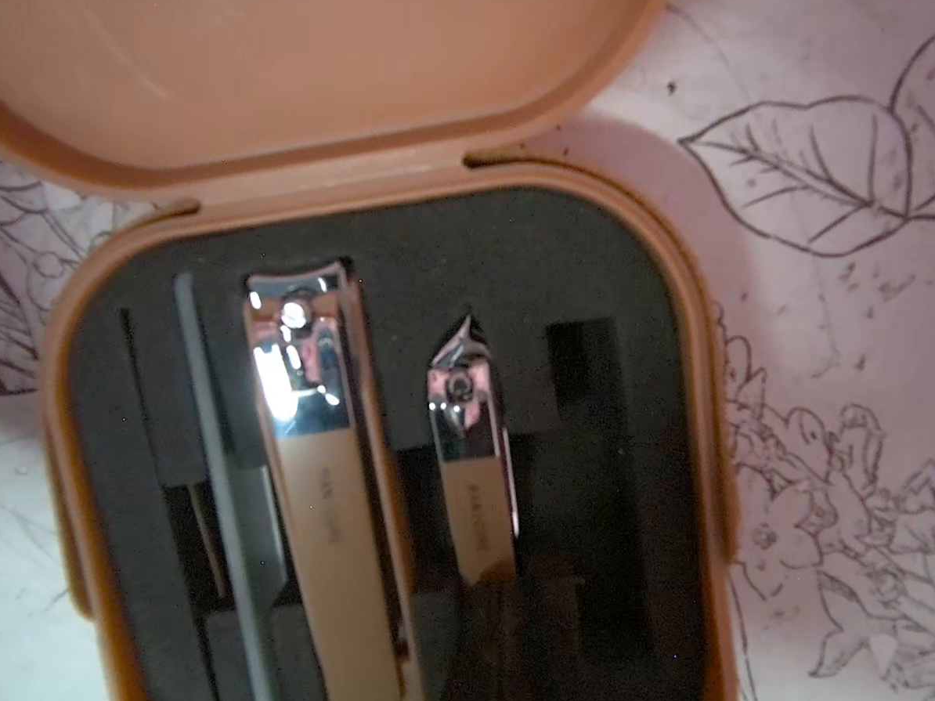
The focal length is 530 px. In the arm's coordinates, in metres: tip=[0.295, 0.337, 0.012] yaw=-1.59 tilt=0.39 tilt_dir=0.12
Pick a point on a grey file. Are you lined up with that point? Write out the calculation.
Grey file: pixel (229, 504)
Going straight down, the gripper lands at: (504, 583)
Error right in the image ≈ -0.044 m
Error up in the image ≈ 0.021 m
Image right, in the arm's axes = (cos(yaw), sin(yaw)) = (cos(-1.59), sin(-1.59)) = (-0.019, -1.000)
Image up, in the arm's axes = (-sin(yaw), cos(yaw)) = (1.000, -0.019)
Move = error right · image right + error up · image up = -0.044 · (-0.019, -1.000) + 0.021 · (1.000, -0.019) = (0.022, 0.044) m
Target = tip + move = (0.295, 0.337) + (0.022, 0.044) = (0.317, 0.381) m
Distance to move = √(0.022² + 0.044²) = 0.049 m
Lined up (within 0.02 m)? 0.049 ≥ 0.02, so no
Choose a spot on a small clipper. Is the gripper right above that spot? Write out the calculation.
Small clipper: pixel (469, 471)
Going straight down, the gripper lands at: (504, 583)
Error right in the image ≈ -0.005 m
Error up in the image ≈ 0.027 m
Image right, in the arm's axes = (cos(yaw), sin(yaw)) = (cos(-1.59), sin(-1.59)) = (-0.019, -1.000)
Image up, in the arm's axes = (-sin(yaw), cos(yaw)) = (1.000, -0.019)
Move = error right · image right + error up · image up = -0.005 · (-0.019, -1.000) + 0.027 · (1.000, -0.019) = (0.027, 0.004) m
Target = tip + move = (0.295, 0.337) + (0.027, 0.004) = (0.322, 0.341) m
Distance to move = √(0.027² + 0.004²) = 0.027 m
Lined up (within 0.02 m)? 0.027 ≥ 0.02, so no
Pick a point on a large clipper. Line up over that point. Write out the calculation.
Large clipper: pixel (327, 504)
Going straight down, the gripper lands at: (504, 583)
Error right in the image ≈ -0.027 m
Error up in the image ≈ 0.022 m
Image right, in the arm's axes = (cos(yaw), sin(yaw)) = (cos(-1.59), sin(-1.59)) = (-0.019, -1.000)
Image up, in the arm's axes = (-sin(yaw), cos(yaw)) = (1.000, -0.019)
Move = error right · image right + error up · image up = -0.027 · (-0.019, -1.000) + 0.022 · (1.000, -0.019) = (0.023, 0.027) m
Target = tip + move = (0.295, 0.337) + (0.023, 0.027) = (0.318, 0.364) m
Distance to move = √(0.023² + 0.027²) = 0.035 m
Already lined up (within 0.02 m)? 0.035 ≥ 0.02, so no
